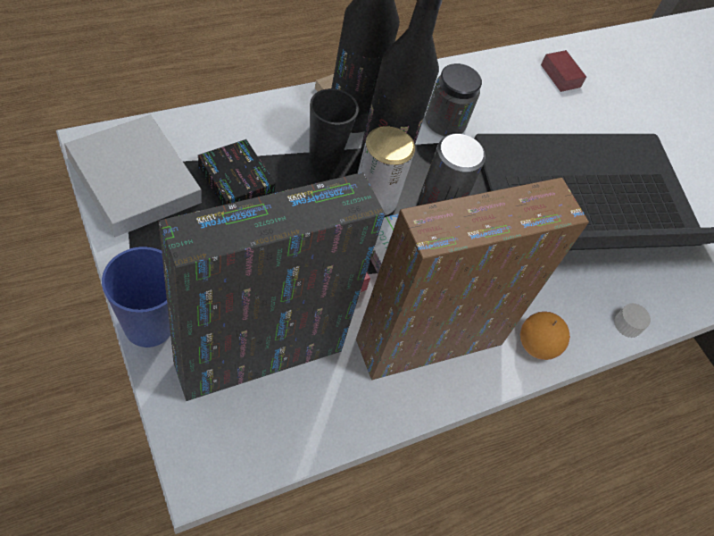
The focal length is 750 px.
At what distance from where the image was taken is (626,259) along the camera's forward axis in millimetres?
1102

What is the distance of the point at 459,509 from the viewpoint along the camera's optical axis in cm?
162.3

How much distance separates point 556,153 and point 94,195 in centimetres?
69.2

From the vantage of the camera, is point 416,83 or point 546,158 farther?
point 546,158

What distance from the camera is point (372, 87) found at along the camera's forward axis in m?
1.08

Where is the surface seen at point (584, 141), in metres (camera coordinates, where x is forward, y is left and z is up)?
(1.203, -0.364, 0.202)

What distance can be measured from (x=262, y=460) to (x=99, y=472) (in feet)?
2.73

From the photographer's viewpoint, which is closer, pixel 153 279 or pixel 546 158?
pixel 153 279

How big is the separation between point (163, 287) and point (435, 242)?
1.187ft

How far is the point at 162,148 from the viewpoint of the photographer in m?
1.04

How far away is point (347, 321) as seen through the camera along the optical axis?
0.88 meters

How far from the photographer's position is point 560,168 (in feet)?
3.81

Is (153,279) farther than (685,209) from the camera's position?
No

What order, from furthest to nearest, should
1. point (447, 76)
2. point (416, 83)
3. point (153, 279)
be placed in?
point (447, 76) → point (416, 83) → point (153, 279)

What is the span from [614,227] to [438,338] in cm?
39.1

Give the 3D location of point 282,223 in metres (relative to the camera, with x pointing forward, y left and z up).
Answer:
(0.678, 0.067, 0.040)

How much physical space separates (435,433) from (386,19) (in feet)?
1.77

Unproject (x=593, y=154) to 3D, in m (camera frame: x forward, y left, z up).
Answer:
(1.190, -0.374, 0.179)

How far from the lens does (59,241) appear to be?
5.975 ft

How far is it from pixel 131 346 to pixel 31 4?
174.4 cm

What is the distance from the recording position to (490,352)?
0.98 metres

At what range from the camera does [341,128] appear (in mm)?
1019

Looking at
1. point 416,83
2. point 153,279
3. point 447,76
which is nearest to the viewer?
point 153,279
